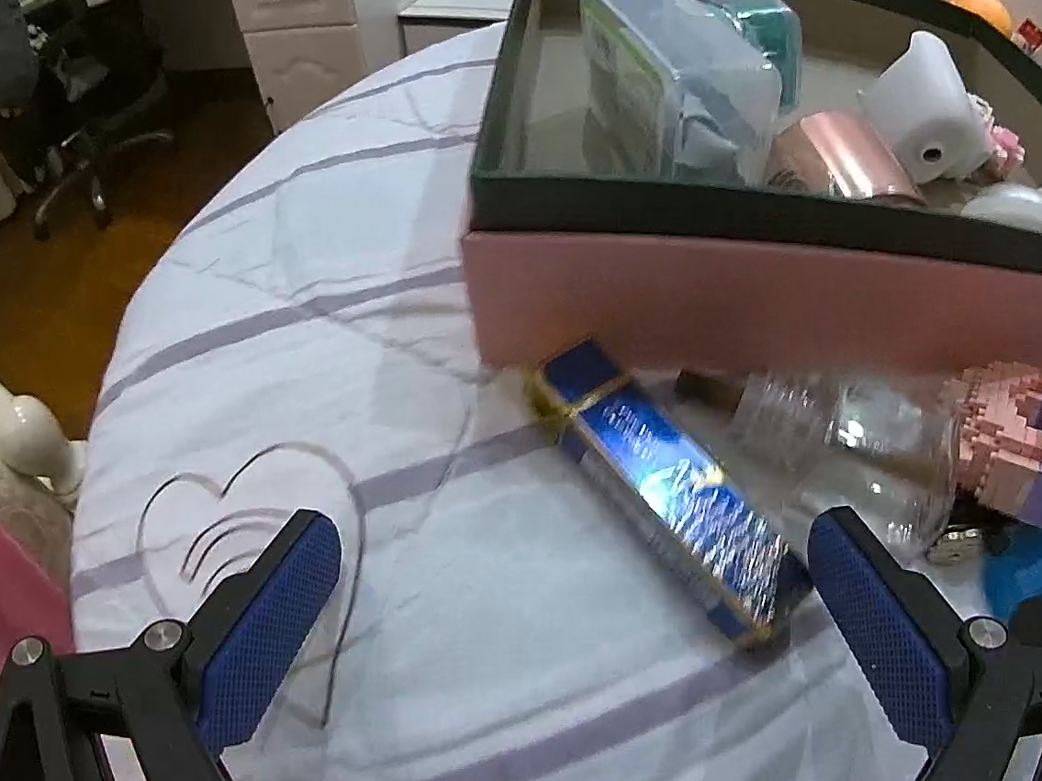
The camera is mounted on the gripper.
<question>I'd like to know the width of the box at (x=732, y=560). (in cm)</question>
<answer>About 2.2cm.</answer>
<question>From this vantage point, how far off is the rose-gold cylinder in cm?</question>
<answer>The camera is 14.2cm from the rose-gold cylinder.</answer>
